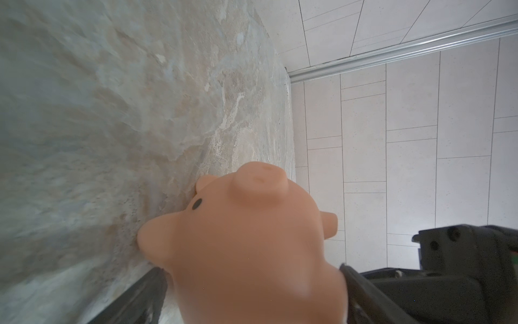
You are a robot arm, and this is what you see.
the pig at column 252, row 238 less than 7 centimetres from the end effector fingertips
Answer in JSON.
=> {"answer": true}
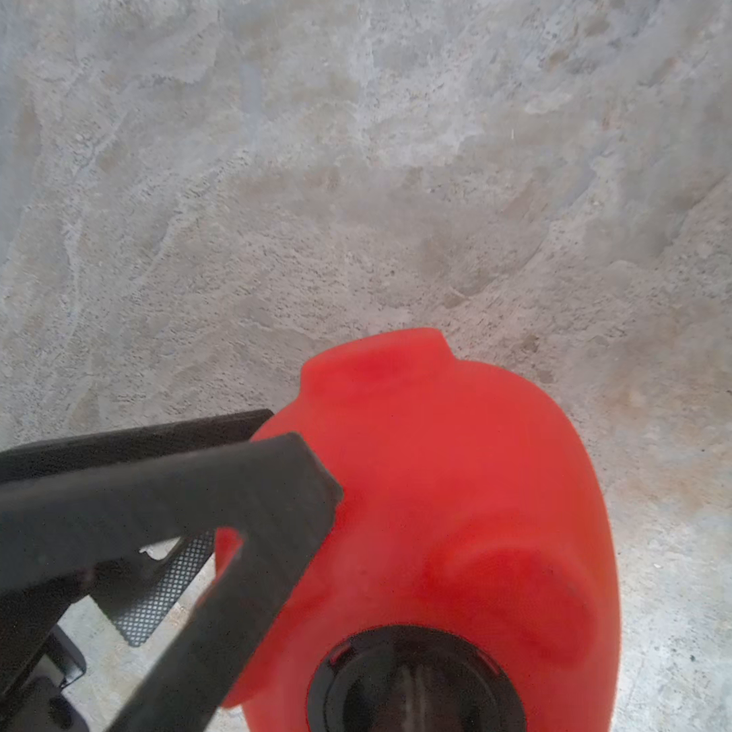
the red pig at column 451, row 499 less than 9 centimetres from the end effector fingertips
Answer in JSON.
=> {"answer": true}
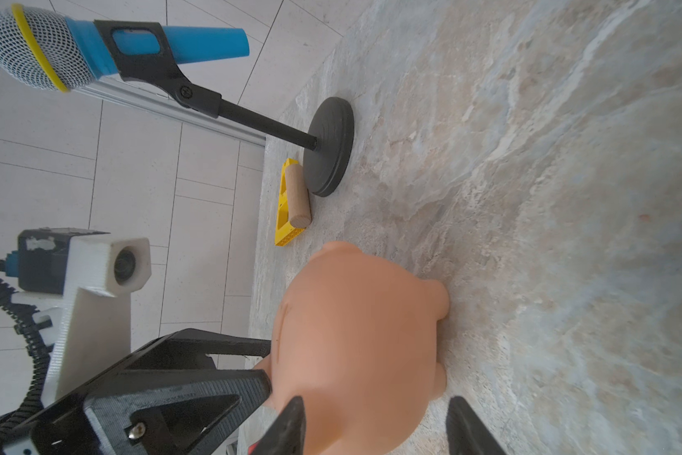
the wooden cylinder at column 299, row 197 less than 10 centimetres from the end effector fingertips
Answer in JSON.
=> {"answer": false}
